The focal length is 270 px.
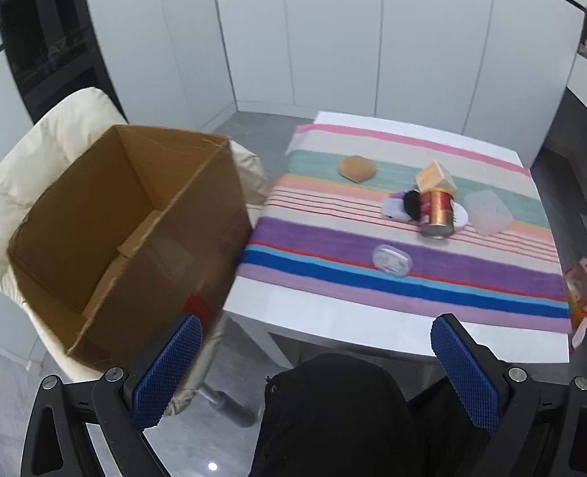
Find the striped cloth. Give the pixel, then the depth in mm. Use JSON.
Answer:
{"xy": [406, 283], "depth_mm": 351}

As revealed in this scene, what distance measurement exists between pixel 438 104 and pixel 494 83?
316 millimetres

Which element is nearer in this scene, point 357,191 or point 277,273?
point 277,273

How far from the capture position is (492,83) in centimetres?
82.3

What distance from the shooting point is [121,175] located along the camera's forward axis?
1.419ft

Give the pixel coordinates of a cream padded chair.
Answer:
(50,146)

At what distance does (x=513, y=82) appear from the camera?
750 mm

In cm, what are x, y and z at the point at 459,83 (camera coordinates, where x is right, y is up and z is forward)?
(73.5, 70.5, 91.7)

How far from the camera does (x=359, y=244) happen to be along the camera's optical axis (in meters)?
0.398

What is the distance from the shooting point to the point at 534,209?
0.399 m

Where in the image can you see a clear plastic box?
[488, 212]

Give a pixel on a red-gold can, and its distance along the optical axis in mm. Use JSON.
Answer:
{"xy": [437, 213], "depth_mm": 350}

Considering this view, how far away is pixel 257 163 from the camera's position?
49.0 centimetres

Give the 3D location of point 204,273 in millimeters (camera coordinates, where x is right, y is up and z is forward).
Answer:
(-115, -45, 339)

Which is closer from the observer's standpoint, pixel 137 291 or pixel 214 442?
pixel 137 291

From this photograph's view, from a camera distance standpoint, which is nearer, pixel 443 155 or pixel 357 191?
pixel 357 191

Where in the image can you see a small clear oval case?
[392,259]

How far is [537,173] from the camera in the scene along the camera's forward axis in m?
1.076

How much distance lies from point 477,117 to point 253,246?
4.082ft

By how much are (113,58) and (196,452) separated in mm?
1425

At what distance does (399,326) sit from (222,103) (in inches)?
63.35

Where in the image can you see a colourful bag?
[586, 287]

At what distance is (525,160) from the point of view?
3.236 ft
